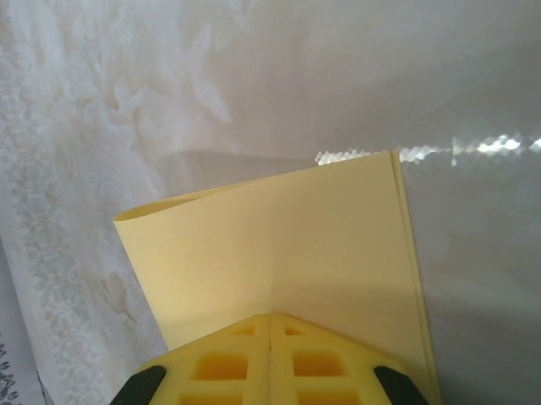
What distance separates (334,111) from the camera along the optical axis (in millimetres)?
67

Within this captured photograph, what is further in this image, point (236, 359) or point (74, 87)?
point (74, 87)

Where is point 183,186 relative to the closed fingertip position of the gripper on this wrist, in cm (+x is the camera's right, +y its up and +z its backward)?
(-3.0, 4.2, -1.9)

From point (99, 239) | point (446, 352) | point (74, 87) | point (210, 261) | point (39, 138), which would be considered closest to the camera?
point (446, 352)

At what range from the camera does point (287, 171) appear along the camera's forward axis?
3.11 inches

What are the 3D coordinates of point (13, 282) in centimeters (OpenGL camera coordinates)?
(-42.9, -12.7, -54.9)

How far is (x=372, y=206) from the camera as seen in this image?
0.208 ft

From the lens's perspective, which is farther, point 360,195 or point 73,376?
point 73,376

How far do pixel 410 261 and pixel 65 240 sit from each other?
0.255m

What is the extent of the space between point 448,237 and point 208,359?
0.175 ft

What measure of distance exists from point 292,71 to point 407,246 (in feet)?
0.143

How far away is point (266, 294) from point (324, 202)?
0.032 meters

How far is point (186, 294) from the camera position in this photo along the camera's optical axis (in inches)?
4.20

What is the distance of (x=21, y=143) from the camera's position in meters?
0.276

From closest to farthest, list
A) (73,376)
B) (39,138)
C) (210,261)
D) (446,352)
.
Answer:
(446,352) < (210,261) < (39,138) < (73,376)

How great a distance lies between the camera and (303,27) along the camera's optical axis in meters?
0.068

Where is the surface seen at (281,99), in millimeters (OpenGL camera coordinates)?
(2, 24, -76)

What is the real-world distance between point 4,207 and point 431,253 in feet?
1.745

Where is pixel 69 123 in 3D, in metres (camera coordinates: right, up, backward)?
(-0.110, 0.045, -0.181)

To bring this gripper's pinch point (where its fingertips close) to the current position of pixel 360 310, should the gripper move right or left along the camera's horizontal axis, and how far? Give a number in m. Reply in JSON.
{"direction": "right", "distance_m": 0.018}

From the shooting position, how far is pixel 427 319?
0.062 meters

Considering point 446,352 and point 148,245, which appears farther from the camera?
point 148,245

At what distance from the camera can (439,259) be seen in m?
0.059

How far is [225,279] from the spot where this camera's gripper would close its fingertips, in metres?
0.020

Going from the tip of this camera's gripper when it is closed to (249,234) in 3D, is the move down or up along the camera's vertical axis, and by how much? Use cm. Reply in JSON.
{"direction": "up", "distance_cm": 2.8}

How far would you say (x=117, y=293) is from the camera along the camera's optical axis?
0.186 m

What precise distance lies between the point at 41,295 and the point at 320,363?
415 mm
